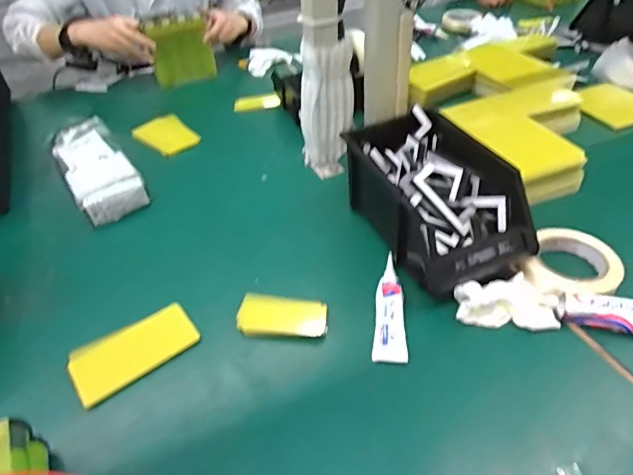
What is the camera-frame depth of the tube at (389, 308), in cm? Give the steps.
Opposite edges: (390, 252), (389, 363)
True span parallel to the image plane ~ 13.5 cm
Apparent span = sqrt((390 - 389)**2 + (363 - 252)**2) = 111 px
Focal length ~ 460 px
Distance from the camera = focal length * true span / apparent span = 460 * 13.5 / 111 = 55.9 cm
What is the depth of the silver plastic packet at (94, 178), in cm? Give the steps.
Opposite edges: (74, 124), (121, 219)
True span parallel to the image plane ~ 18.7 cm
Apparent span = sqrt((121 - 74)**2 + (219 - 124)**2) = 106 px
Distance from the camera = focal length * true span / apparent span = 460 * 18.7 / 106 = 81.2 cm
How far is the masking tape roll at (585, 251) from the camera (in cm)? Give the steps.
Opposite edges: (519, 265), (624, 266)
True span parallel to the image plane ~ 13.4 cm
Apparent span = sqrt((624 - 519)**2 + (266 - 265)**2) = 105 px
Distance from the camera = focal length * true span / apparent span = 460 * 13.4 / 105 = 58.7 cm
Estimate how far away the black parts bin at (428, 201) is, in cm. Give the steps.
Opposite edges: (413, 105), (485, 281)
True span parallel to the image plane ~ 26.2 cm
Apparent span = sqrt((485 - 413)**2 + (281 - 105)**2) = 190 px
Distance from the camera = focal length * true span / apparent span = 460 * 26.2 / 190 = 63.4 cm
